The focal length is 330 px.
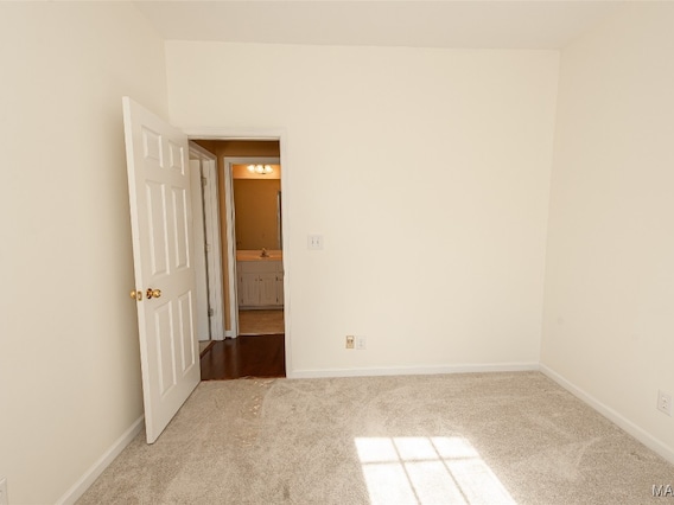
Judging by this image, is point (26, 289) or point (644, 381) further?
point (644, 381)

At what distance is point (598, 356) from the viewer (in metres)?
2.22

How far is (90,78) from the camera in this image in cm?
172

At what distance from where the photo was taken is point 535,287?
2.79 m

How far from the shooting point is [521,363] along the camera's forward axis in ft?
9.36

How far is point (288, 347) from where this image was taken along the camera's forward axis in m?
2.74

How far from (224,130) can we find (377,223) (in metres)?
1.39

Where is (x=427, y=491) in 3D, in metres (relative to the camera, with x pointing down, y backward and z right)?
(1.17, -1.58, 0.45)

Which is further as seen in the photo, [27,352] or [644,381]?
[644,381]

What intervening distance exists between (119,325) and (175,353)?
463 millimetres

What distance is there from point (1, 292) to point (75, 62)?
3.68 ft

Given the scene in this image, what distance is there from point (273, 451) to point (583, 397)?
2.22 meters

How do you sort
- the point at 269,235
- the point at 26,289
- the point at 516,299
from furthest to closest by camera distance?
1. the point at 269,235
2. the point at 516,299
3. the point at 26,289

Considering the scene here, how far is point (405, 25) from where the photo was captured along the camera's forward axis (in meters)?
2.25

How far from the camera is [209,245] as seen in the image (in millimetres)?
3614

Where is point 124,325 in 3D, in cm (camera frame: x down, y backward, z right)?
(44, -201, -127)

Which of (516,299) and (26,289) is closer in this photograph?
(26,289)

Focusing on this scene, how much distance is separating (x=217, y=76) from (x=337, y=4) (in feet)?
3.49

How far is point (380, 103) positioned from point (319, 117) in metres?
0.49

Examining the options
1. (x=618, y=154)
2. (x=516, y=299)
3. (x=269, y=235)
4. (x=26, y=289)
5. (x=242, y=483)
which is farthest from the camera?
(x=269, y=235)

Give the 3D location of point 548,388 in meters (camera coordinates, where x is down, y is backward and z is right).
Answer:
(1.08, -2.54, 1.69)

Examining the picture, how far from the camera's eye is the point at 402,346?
2801 millimetres

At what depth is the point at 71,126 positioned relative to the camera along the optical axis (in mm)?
1593
